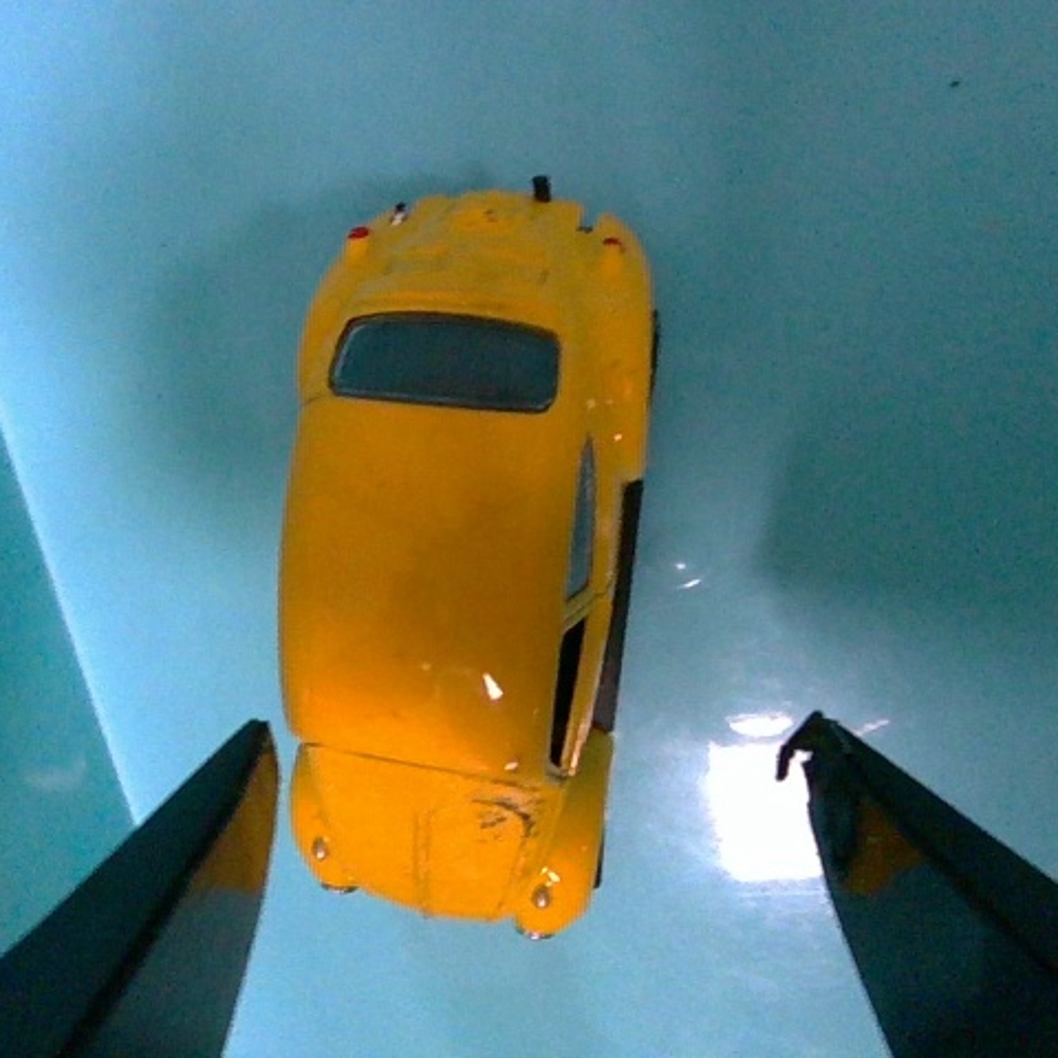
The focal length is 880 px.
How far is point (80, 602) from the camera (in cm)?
16.3
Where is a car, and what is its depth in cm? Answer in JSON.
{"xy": [461, 508], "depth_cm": 9.2}
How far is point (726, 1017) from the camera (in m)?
0.15
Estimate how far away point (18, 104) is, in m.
0.14
